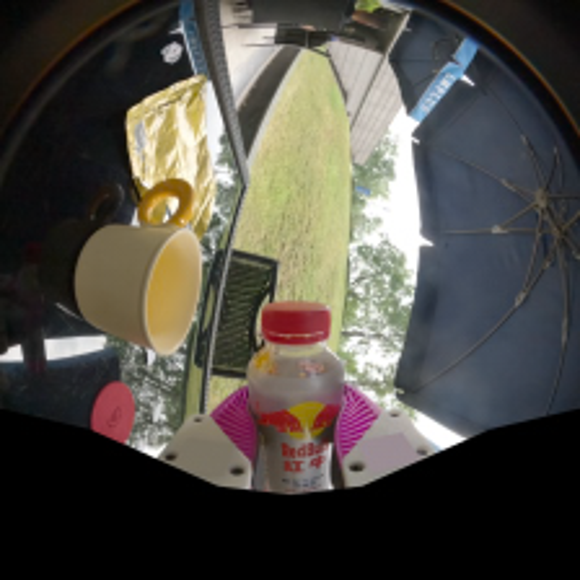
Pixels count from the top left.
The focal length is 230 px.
Question: Tell which is farther away: the yellow bag seen at (174, 135) or the cream-coloured cup seen at (141, 280).
Answer: I think the yellow bag.

Question: When you look at this photo, can you tell me which of the two, pixel (314, 410) or pixel (457, 211), is positioned farther away from the camera that took it?
Answer: Farther: pixel (457, 211)

Question: How much farther from the camera is pixel (410, 345) than pixel (135, 379)?
Answer: Close to 53in.

Question: Given pixel (179, 135) and the small plastic bottle seen at (293, 389), return the one closer to the camera.
Answer: the small plastic bottle seen at (293, 389)

Question: Relative to the camera, is the red cap seen at (299, 324) nearer than pixel (402, 387)?
Answer: Yep.

Question: Estimate the camera's range to pixel (431, 229).
Answer: I'd say 64in.

